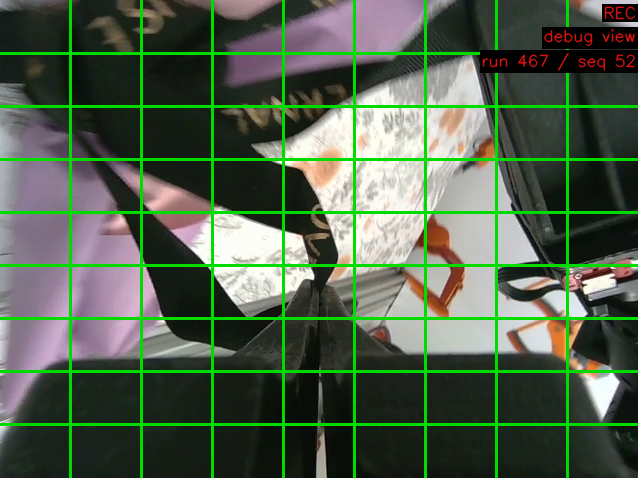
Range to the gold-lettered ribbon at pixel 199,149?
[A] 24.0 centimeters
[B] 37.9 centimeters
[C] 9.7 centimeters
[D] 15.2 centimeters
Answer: [D]
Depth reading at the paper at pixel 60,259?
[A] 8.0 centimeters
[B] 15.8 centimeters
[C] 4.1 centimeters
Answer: [B]
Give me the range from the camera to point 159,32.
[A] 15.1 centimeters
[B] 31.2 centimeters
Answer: [A]
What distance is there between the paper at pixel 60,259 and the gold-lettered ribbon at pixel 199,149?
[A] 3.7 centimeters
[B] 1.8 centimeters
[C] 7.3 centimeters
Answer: [C]
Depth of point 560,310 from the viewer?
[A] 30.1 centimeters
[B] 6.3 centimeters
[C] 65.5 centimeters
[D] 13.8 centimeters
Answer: [C]
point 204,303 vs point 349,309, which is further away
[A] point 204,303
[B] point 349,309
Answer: [B]
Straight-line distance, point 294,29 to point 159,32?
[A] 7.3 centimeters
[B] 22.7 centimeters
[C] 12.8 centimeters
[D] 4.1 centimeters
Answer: [A]
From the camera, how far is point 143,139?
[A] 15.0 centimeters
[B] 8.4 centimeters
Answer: [A]
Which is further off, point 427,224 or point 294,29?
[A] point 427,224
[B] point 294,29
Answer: [A]
